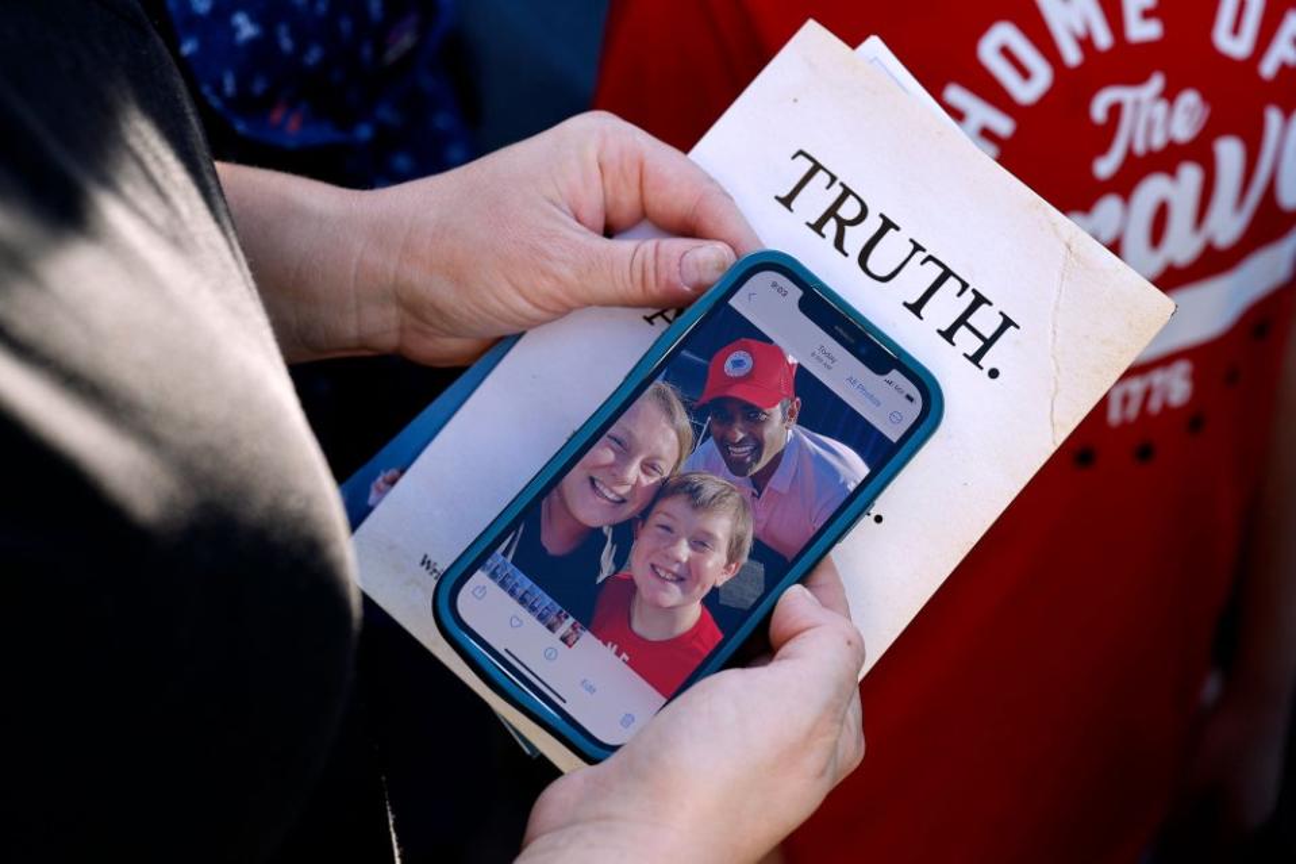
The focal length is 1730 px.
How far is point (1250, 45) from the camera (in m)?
0.533
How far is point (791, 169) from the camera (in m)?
0.518
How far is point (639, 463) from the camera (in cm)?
50.0
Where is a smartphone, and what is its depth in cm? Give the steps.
Position in the image: (688, 503)
Edges: (502, 694), (866, 321)
Size in the image = √((866 - 502)² + (694 - 321)²) = 521 px
Physical size ≈ 15.1 cm
Distance = focal length · physical size / size in the image = 1730 · 15.1 / 521 = 50.1 cm
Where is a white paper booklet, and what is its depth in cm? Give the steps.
Position in the image: (883, 258)
Edges: (356, 542), (1072, 225)
Size in the image = √((1072 - 356)² + (542 - 225)²) = 783 px
Physical size ≈ 23.1 cm
Distance = focal length · physical size / size in the image = 1730 · 23.1 / 783 = 51.0 cm
